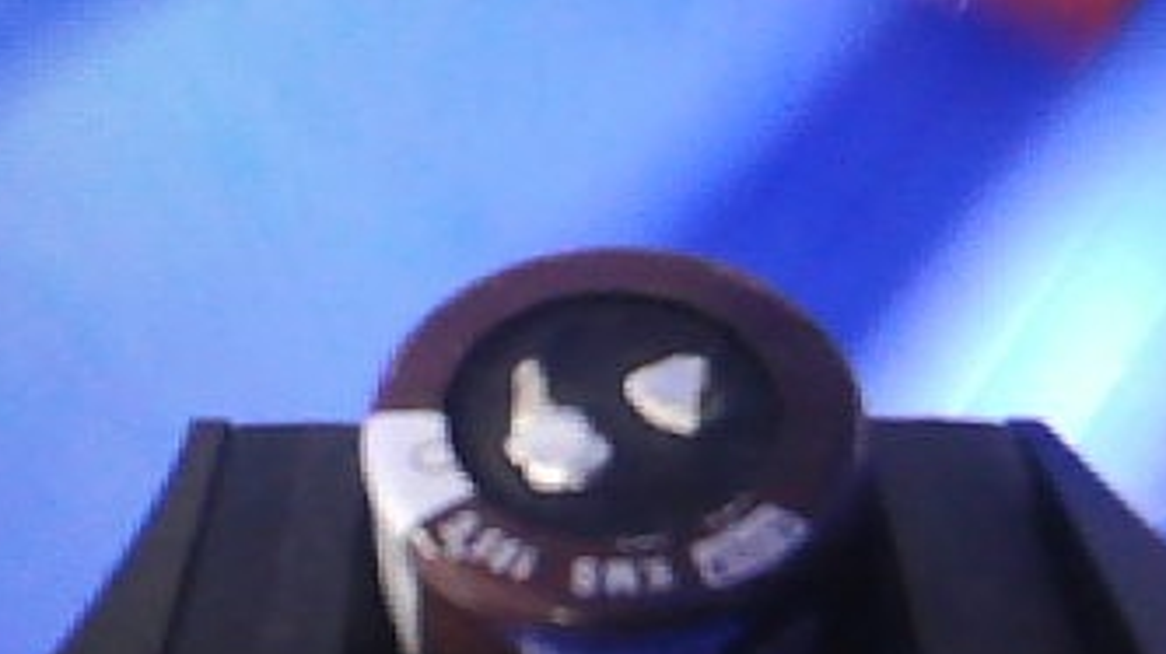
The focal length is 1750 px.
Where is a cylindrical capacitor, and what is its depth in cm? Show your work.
Pixel: (611, 442)
Edge pixels: (393, 613), (828, 613)
Size in the image = 828 - 393 = 435 px
Real size: about 2.4 cm
Depth = focal length * real size / size in the image = 1750 * 2.4 / 435 = 9.7 cm
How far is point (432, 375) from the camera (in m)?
0.104
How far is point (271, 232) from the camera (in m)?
0.319
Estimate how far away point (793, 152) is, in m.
0.351
